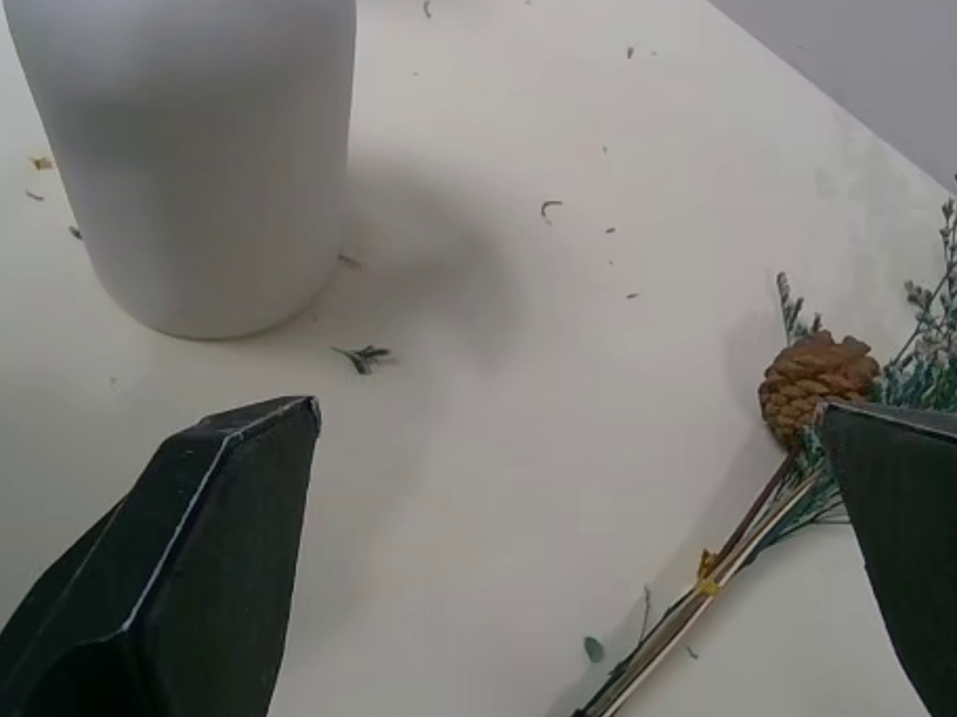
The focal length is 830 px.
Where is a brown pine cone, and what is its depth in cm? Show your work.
Position in the image: (813, 370)
Endpoints: (764, 417), (864, 344)
Size in the image = sqrt((864 - 764)^2 + (417 - 344)^2) = 124 px
Physical size: about 4.3 cm
Depth = focal length * physical size / size in the image = 830 * 4.3 / 124 = 28.8 cm
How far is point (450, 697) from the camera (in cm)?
22.3
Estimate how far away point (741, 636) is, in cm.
25.3
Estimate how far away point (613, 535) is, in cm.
26.1
